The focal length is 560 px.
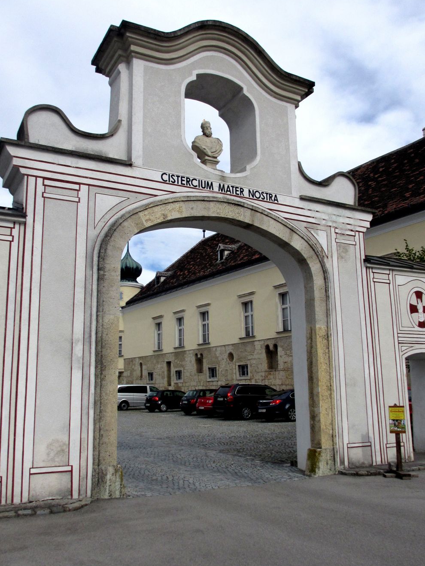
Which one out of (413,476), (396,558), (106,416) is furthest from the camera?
(413,476)

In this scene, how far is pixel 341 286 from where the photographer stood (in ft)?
32.9

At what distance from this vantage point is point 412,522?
6.21 metres

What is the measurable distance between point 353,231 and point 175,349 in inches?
1007

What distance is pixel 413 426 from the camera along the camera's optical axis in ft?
38.6

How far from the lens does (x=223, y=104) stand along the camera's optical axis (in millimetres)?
10488

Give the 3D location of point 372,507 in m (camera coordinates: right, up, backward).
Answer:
(2.01, -2.82, -6.95)

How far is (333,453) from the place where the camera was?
9.23 metres

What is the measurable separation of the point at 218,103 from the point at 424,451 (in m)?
8.18

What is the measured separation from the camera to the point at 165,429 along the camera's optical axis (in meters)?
18.8

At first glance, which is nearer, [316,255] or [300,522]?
[300,522]

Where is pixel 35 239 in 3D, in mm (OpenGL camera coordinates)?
(-2353, 577, -7419)

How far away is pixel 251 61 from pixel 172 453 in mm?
8168

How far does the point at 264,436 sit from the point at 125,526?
10043 millimetres

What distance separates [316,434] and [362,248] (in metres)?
3.58

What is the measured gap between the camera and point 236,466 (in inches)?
400

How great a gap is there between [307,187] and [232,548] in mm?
6730

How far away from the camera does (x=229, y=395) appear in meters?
22.7

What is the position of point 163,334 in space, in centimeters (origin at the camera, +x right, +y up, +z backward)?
(-324, -336, -3657)

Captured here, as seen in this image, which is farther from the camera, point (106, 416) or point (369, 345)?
point (369, 345)

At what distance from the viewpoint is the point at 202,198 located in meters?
8.90

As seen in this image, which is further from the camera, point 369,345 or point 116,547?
point 369,345

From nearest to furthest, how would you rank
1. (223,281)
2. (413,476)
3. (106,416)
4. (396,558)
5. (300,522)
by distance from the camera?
(396,558) < (300,522) < (106,416) < (413,476) < (223,281)
